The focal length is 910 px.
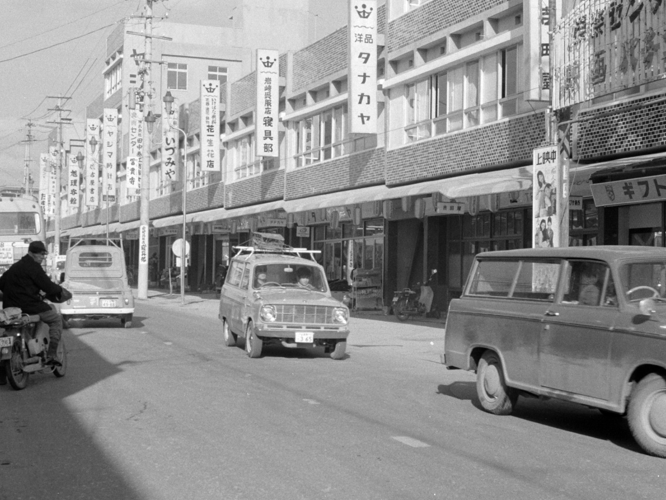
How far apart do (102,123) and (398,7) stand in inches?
1811

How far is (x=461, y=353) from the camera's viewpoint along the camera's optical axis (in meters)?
11.1

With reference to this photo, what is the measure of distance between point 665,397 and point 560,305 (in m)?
1.65

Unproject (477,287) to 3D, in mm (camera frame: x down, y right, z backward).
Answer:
(462, 1764, -11119)

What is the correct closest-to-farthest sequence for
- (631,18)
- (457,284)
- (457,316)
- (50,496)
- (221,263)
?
(50,496) < (457,316) < (631,18) < (457,284) < (221,263)

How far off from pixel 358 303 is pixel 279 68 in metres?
11.1

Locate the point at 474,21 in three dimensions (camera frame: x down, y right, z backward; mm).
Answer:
(-5768, 3567, -22904)

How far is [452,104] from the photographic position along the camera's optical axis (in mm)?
24588

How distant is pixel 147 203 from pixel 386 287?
1462 cm

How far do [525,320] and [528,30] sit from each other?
10.9 metres

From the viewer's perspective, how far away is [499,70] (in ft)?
72.8

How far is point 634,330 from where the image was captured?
837 cm

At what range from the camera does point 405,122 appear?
1071 inches

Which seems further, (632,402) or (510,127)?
(510,127)

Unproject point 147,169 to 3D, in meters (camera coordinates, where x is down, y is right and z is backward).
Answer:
(-3.57, -8.24, -40.72)

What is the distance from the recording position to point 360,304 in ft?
100

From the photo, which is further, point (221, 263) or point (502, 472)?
point (221, 263)

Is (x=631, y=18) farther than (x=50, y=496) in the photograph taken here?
Yes

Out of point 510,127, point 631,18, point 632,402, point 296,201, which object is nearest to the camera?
point 632,402

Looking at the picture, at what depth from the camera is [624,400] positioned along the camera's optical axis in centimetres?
843

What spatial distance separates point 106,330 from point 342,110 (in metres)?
13.0

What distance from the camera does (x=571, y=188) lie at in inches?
746

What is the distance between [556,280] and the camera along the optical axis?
9.61m
